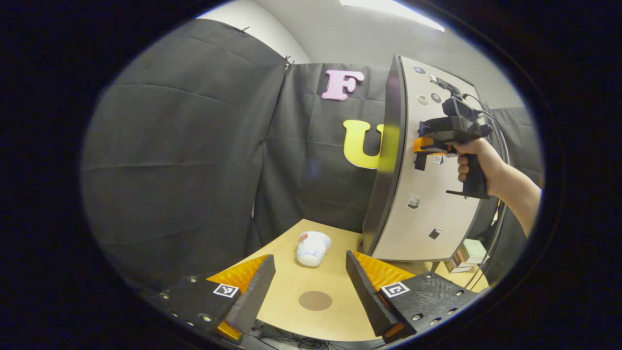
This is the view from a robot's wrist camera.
Prompt: Camera distance of the point at (189, 109)? Give it in millimetres.
Response: 567 mm

Prompt: camera distance: the point at (375, 276) less than the point at (292, 140)?
Response: yes

Prompt: Looking from the camera, how much further away is the point at (287, 86) than the point at (245, 114)? Give it in millimetres.
Response: 201 mm

Prompt: How far away from the viewer does the point at (213, 151) sit? Give it in millimetres.
Response: 798 mm

